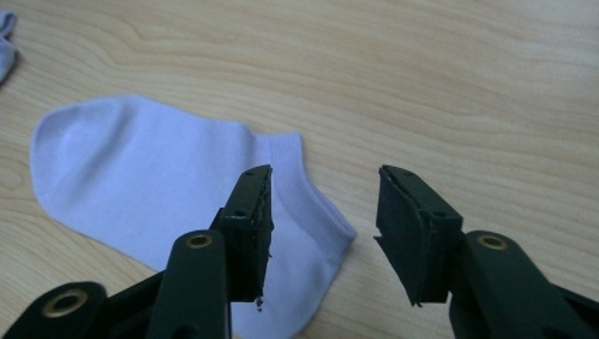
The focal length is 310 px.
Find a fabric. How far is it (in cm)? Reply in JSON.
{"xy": [137, 164], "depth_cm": 16.5}
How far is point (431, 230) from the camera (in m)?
0.070
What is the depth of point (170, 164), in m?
0.163
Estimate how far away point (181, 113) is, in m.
0.177
